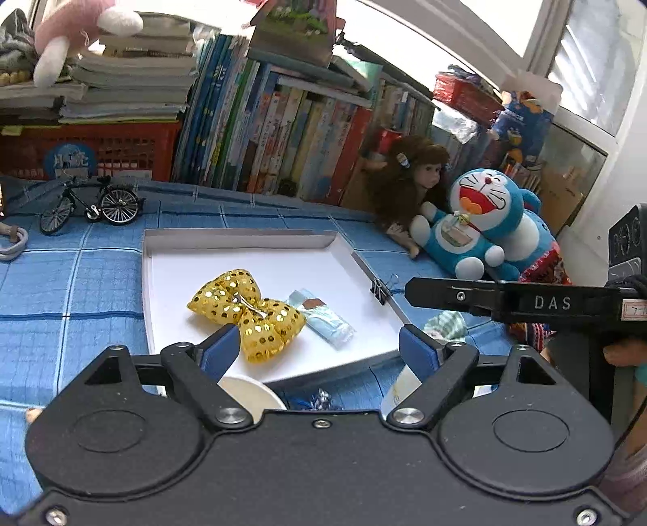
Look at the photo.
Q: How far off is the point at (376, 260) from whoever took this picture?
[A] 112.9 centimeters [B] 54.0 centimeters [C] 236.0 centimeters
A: [B]
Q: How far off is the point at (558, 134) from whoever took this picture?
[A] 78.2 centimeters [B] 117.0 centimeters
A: [A]
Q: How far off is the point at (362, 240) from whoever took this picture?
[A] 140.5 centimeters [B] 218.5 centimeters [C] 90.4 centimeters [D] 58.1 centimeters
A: [D]
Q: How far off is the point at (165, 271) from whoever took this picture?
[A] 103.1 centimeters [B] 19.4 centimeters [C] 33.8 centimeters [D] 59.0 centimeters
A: [C]
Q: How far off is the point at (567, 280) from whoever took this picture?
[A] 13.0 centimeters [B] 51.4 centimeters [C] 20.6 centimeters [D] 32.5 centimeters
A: [B]
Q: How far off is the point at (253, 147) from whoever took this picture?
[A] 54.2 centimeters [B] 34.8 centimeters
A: [A]
